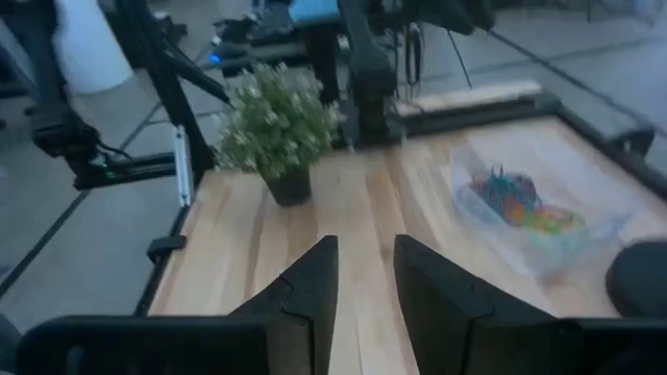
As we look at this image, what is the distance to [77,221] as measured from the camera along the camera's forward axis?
79.56 inches

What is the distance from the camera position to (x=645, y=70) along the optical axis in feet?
8.40

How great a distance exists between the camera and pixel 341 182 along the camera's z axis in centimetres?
60.6

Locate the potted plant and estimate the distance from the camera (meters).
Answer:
(276,120), 0.441 meters

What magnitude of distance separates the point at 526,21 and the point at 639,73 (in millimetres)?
1660

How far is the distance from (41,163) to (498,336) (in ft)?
11.65

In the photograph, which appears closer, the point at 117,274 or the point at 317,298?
the point at 317,298

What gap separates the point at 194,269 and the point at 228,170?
250 millimetres

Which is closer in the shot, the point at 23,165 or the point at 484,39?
the point at 23,165

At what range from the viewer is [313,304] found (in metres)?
0.06

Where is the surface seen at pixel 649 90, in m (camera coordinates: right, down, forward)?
(2.170, -0.686, 2.324)

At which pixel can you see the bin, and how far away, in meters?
(584, 245), 0.432 meters

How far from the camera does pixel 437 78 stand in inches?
116.72

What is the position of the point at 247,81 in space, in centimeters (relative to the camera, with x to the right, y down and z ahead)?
(-12.0, -14.7, 46.4)

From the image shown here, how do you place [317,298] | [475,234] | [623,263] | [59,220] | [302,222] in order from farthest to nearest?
[59,220], [302,222], [475,234], [623,263], [317,298]

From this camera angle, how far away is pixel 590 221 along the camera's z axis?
460 millimetres

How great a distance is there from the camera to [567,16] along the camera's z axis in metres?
3.71

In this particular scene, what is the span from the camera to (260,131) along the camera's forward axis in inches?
17.46

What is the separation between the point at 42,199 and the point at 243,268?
100.20 inches
